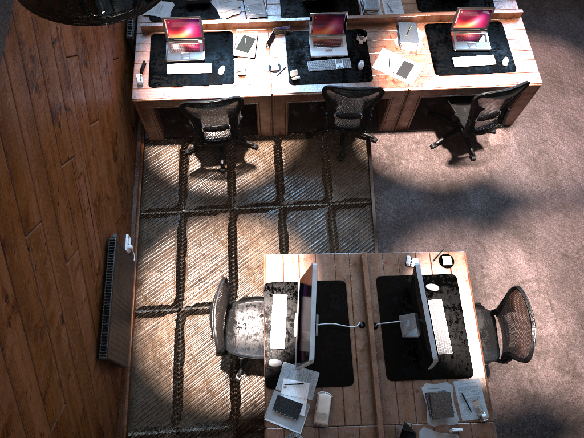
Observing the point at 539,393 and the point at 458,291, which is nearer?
the point at 458,291

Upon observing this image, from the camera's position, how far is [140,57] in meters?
5.13

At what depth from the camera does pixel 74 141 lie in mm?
3693

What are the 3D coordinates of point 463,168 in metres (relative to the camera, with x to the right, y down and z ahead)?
(1.88, -0.55, 5.54)

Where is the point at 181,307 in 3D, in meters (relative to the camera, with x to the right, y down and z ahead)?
(-1.07, 0.86, 4.88)

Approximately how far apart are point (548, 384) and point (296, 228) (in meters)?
2.77

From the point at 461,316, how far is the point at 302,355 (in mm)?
1410

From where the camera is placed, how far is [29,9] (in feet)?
4.19

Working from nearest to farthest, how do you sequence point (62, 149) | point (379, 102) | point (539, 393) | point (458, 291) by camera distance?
point (62, 149) < point (458, 291) < point (539, 393) < point (379, 102)

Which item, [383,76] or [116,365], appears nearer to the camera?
[116,365]

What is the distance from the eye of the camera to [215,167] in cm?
548

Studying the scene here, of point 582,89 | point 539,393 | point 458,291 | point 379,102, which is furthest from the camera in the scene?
point 582,89

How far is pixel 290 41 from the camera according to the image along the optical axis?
5.26 meters

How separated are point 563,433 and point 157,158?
188 inches

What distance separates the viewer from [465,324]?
4120 mm

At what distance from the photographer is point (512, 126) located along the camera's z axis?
578 centimetres

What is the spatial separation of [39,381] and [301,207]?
304 centimetres

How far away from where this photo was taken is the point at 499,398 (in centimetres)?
459

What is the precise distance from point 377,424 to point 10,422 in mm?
2404

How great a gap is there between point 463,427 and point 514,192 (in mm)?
2701

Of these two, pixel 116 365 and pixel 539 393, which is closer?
pixel 116 365

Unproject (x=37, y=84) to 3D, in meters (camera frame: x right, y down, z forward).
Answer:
(-1.57, -0.83, 3.13)

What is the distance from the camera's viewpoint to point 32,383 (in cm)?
286
